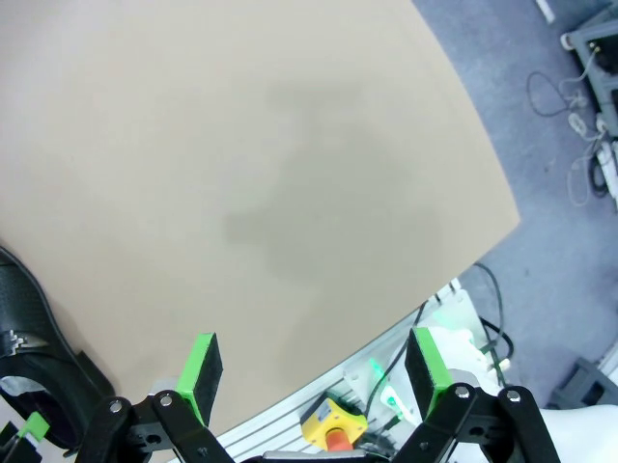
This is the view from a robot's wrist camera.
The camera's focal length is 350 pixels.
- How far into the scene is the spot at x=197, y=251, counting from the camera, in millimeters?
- 318 millimeters
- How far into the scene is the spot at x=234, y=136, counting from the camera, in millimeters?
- 303 millimeters
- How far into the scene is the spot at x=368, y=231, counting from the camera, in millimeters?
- 345 millimeters
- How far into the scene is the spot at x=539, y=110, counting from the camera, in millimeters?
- 1327 millimeters
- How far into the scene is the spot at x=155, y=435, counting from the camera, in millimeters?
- 88 millimeters
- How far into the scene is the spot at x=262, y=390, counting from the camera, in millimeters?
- 362 millimeters
